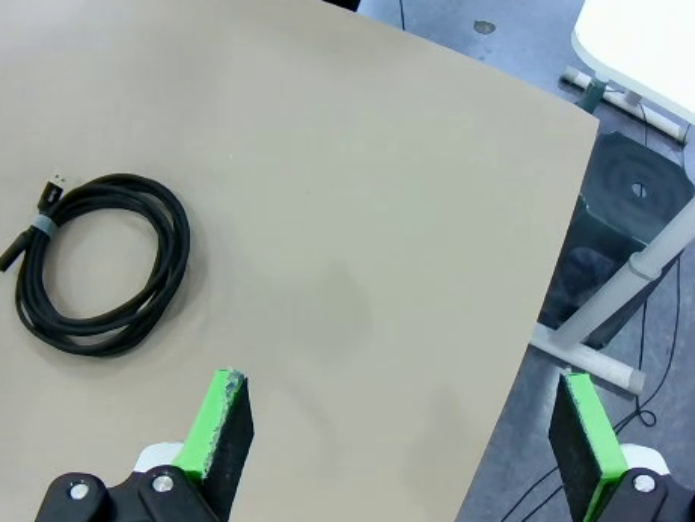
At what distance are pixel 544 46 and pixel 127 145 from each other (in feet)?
6.007

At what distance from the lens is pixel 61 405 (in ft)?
1.030

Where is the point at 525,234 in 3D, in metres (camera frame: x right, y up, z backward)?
(0.134, 0.019, -0.393)

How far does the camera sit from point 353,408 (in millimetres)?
328

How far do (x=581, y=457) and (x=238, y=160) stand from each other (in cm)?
35.1

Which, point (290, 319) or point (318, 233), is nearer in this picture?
point (290, 319)

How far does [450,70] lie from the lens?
469mm

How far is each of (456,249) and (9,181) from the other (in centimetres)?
36.4

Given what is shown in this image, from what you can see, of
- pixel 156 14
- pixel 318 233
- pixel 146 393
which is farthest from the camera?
pixel 156 14

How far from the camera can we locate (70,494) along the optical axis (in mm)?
89

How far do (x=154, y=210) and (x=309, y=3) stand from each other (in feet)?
0.902

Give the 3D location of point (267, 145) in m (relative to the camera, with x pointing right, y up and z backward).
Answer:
(-0.063, 0.090, -0.416)

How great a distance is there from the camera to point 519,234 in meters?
0.392

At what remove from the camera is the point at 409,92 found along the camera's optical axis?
17.78 inches

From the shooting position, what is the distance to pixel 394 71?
1.514 ft

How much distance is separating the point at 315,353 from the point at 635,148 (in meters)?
1.033

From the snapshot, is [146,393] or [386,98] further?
[386,98]

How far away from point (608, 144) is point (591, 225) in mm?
217

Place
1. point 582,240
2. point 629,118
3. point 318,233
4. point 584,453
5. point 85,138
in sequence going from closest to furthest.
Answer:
point 584,453 < point 318,233 < point 85,138 < point 582,240 < point 629,118

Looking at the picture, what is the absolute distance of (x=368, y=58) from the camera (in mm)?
468

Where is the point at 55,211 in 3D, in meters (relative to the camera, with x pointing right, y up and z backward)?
(-0.219, 0.034, -0.364)

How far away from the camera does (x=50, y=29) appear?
0.474 m

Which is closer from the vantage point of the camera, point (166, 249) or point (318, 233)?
point (166, 249)
